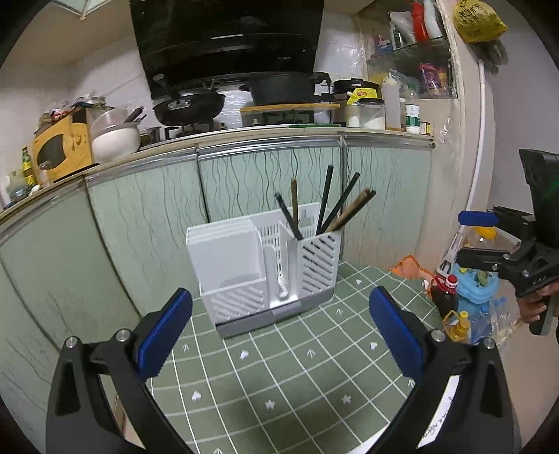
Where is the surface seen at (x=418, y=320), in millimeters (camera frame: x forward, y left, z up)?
(72, -59, -38)

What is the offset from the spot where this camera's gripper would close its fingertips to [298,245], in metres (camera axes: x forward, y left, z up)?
(0.188, -0.029, 0.014)

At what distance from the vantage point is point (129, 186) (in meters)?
0.563

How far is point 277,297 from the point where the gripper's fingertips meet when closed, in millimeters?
240

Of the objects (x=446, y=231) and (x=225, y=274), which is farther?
(x=446, y=231)

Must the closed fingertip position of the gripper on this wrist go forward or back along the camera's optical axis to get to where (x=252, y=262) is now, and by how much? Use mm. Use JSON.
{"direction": "forward", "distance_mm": 190}

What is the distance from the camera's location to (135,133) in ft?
1.817

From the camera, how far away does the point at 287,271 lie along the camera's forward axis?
34.0 centimetres

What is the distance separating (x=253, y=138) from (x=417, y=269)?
2.617 ft

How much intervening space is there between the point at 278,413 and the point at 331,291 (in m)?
0.249

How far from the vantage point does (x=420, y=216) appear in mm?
803

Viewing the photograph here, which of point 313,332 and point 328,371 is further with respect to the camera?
point 313,332

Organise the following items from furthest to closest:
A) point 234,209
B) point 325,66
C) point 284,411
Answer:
point 325,66
point 234,209
point 284,411

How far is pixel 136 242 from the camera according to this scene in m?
0.647

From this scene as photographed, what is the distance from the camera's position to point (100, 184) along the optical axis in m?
0.532

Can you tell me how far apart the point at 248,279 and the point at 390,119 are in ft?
2.604

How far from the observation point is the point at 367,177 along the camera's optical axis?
2.225 feet

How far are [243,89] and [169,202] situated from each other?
0.655 m

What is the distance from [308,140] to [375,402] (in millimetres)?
660

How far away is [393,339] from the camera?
2.99 inches

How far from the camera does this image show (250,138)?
58.5 cm

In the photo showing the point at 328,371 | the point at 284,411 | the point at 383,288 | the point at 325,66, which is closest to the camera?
the point at 383,288

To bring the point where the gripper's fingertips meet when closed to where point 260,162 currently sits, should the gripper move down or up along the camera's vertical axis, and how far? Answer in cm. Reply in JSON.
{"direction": "up", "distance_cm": 24.2}

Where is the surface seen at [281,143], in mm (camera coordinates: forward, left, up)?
(602, -6, 264)

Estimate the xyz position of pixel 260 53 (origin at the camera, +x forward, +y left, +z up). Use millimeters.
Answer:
(802, 95, 899)

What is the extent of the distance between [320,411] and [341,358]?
9.9 centimetres

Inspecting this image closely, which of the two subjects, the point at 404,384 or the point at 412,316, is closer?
the point at 412,316
